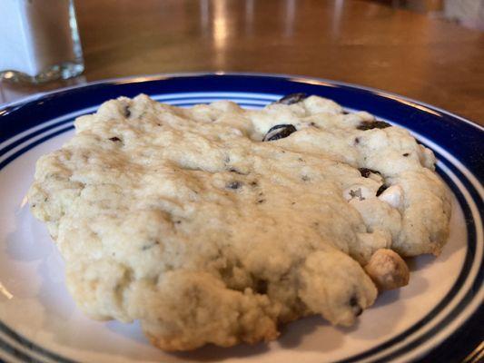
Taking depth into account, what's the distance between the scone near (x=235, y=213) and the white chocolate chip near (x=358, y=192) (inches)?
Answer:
1.4
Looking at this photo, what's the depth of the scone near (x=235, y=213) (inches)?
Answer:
7.2
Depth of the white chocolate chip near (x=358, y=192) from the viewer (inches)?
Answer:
7.7
